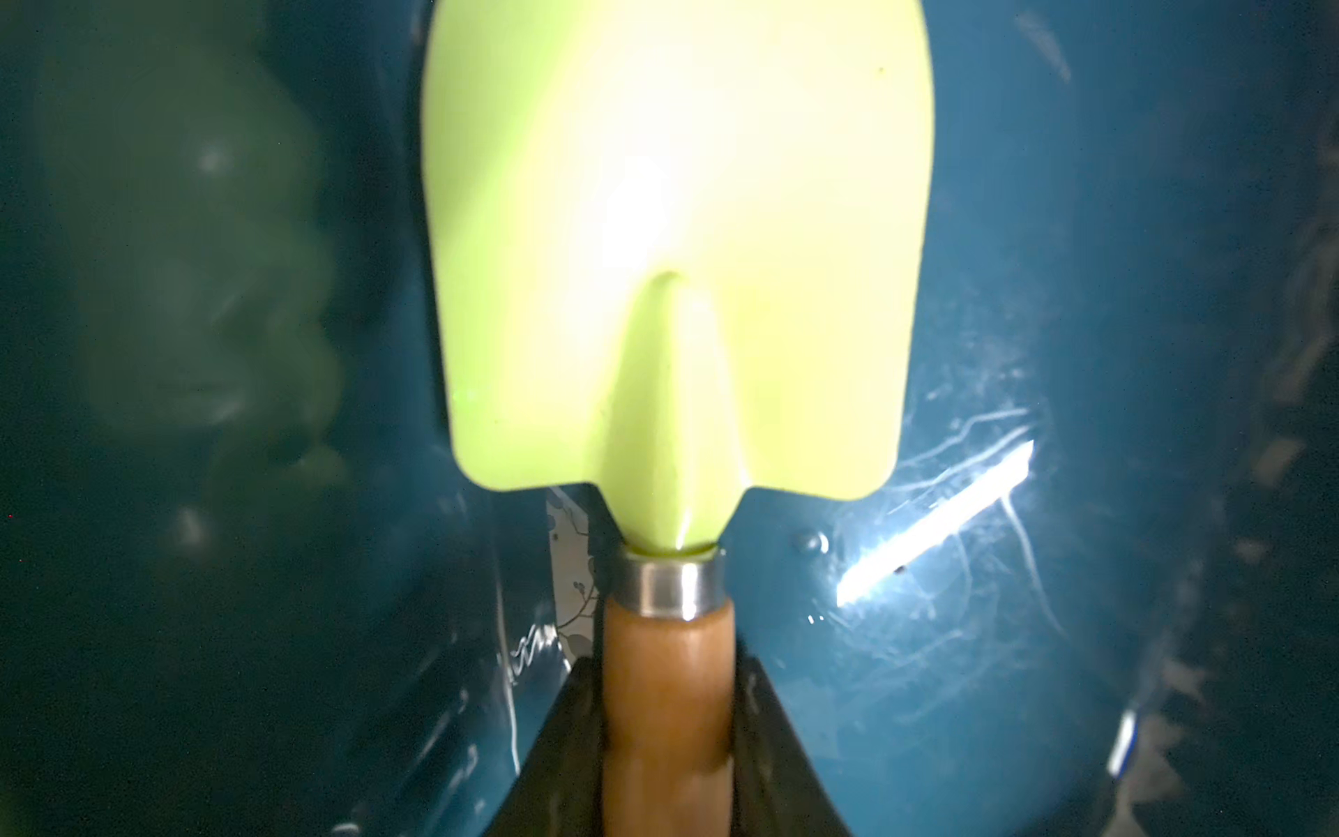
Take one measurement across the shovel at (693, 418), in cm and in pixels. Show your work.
Actual size ≈ 7.0 cm
Opposite edges: (448, 418), (900, 418)
Size in the image = 900 − 448 = 452 px
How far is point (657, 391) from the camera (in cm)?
6.8
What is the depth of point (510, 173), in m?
0.062
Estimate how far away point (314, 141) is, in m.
0.062
